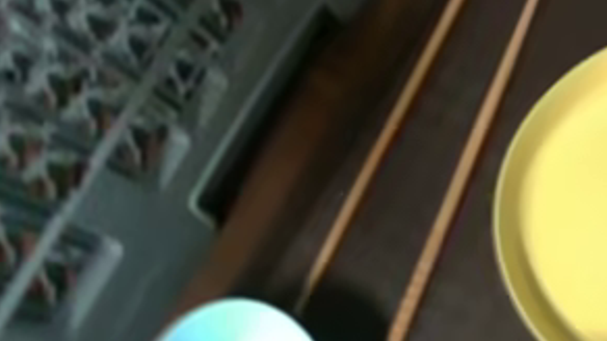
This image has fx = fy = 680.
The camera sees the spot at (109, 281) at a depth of 38.5 cm.
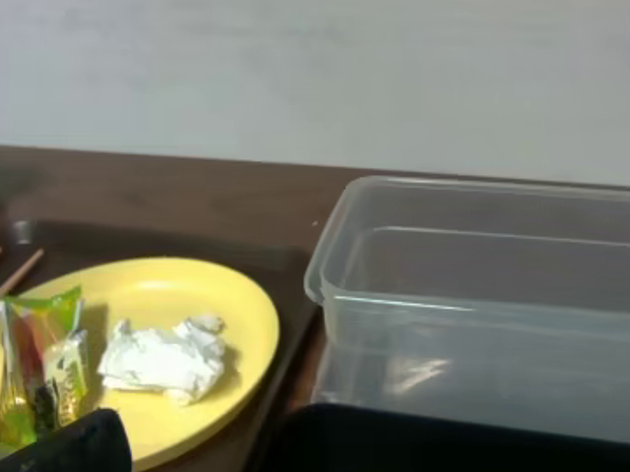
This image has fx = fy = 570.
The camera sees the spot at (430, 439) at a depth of 25.7 cm.
